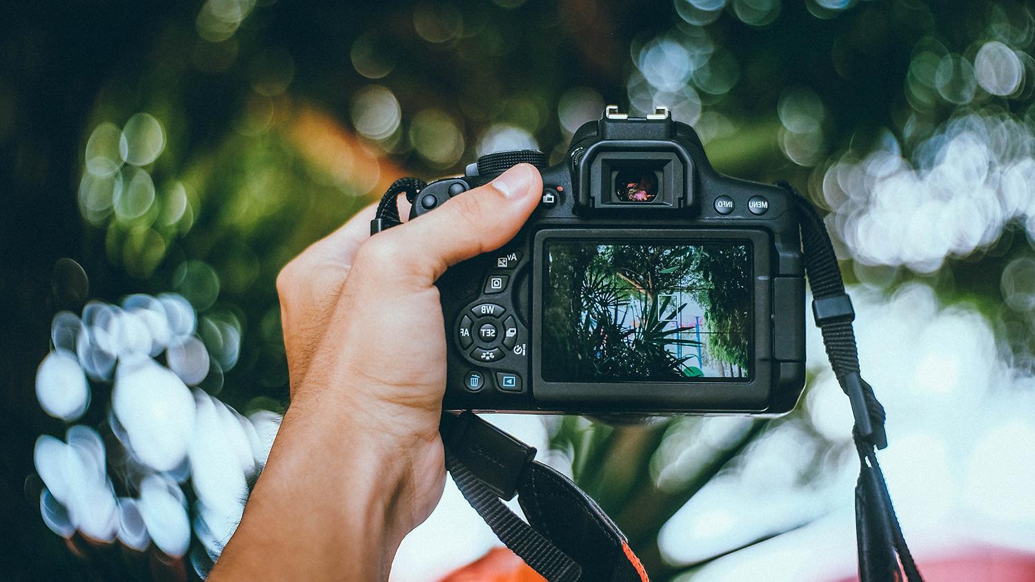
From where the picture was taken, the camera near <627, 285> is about 24.5 centimetres away.
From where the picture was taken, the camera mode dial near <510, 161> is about 25.1 centimetres away.
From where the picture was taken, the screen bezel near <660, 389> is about 24.4 centimetres away.
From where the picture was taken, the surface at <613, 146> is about 24.6 centimetres away.
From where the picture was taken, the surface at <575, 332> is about 24.8 centimetres away.
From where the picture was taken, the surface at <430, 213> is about 24.3 centimetres away.
